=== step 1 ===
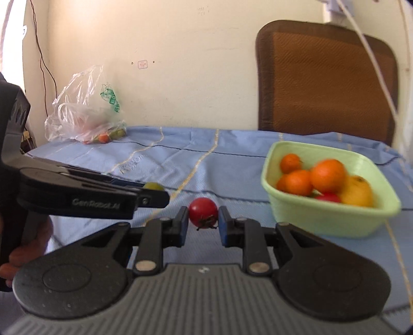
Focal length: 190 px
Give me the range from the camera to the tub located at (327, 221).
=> Approx. 6.2 inches
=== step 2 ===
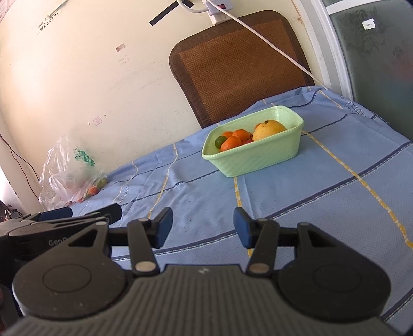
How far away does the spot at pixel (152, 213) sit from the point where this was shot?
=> Approx. 12.6 inches
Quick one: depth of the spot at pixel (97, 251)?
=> Approx. 2.4 inches
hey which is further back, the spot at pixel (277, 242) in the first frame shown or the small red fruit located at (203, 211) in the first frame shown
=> The small red fruit located at (203, 211) in the first frame shown
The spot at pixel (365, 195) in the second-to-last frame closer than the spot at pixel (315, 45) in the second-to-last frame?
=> Yes
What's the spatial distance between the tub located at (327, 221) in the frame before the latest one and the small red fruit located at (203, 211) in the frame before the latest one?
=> Approx. 5.1 inches
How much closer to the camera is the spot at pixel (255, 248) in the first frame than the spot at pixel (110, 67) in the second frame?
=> 17.1 inches
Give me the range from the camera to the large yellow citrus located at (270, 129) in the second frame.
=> Approx. 11.0 inches
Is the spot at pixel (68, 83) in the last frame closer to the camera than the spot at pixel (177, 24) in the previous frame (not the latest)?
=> No
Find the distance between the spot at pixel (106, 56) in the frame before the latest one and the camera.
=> Approx. 19.5 inches
